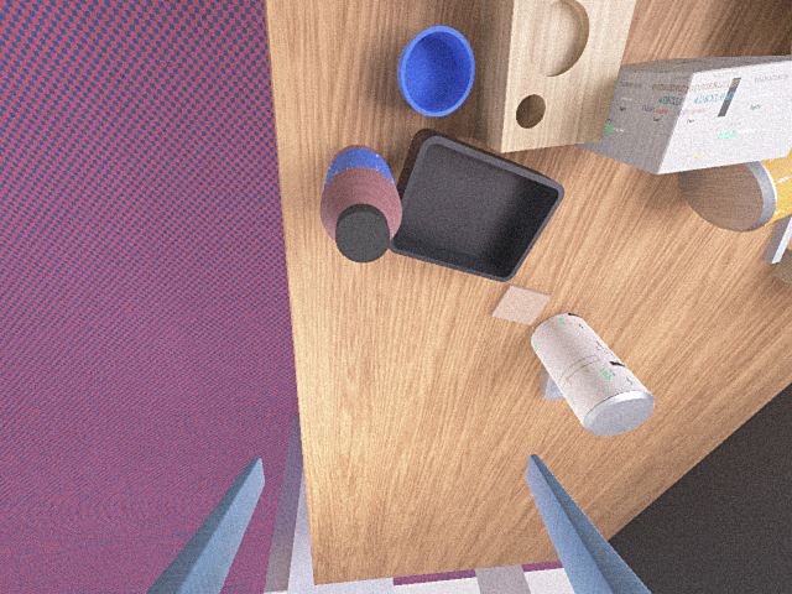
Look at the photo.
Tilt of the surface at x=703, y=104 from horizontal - 0 deg
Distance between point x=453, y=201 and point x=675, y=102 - 15cm
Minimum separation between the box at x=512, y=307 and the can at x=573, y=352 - 1cm
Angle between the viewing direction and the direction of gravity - 35 deg
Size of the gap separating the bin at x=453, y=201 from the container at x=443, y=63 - 1cm
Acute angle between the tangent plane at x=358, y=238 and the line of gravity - 90 deg
